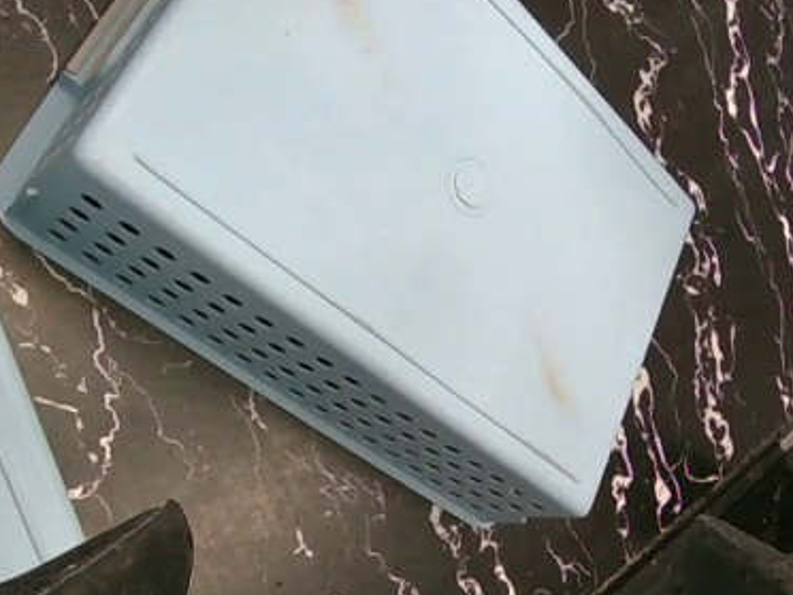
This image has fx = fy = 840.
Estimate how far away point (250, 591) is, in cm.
38.2
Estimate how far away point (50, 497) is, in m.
0.25
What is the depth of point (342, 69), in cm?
31.8
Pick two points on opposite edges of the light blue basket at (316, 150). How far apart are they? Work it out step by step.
Real span ≈ 28.8 cm
Edges: (116, 1), (647, 342)
Span in the image = sqrt((647 - 116)^2 + (342 - 1)^2) = 631 px
